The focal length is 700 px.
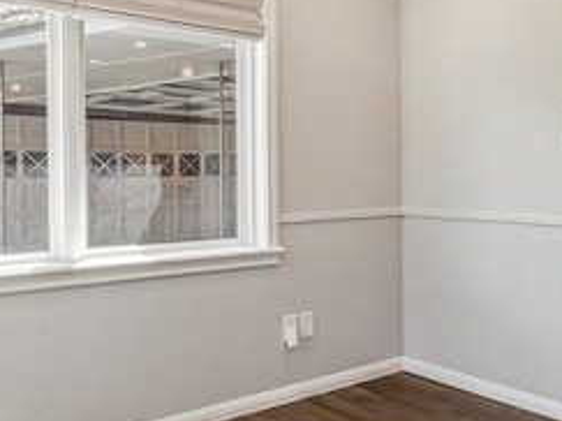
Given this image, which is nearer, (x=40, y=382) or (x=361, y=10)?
(x=40, y=382)

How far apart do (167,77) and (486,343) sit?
2131 millimetres

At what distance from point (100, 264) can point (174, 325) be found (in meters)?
0.46

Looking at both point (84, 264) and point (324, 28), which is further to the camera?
point (324, 28)

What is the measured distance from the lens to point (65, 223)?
315 cm

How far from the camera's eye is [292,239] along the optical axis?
3.72 metres

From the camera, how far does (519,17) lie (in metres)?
3.39

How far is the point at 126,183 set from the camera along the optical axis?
3.35m

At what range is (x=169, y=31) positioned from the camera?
3.40m

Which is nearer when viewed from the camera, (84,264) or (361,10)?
(84,264)

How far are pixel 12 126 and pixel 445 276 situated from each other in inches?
90.8

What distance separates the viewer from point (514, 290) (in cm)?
351

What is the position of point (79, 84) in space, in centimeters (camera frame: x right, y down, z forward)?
(-85, -55, 314)

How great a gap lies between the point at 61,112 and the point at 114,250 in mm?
660

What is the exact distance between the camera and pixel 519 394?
351 cm

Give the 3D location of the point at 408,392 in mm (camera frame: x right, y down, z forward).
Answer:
(703, 983, 3810)

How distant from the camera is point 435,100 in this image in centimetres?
388

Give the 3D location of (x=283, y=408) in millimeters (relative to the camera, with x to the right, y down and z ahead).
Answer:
(29, 1000, 3646)

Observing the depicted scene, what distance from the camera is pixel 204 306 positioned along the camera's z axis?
346cm

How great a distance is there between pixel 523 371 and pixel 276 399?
1269 millimetres

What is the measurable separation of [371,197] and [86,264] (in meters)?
1.61
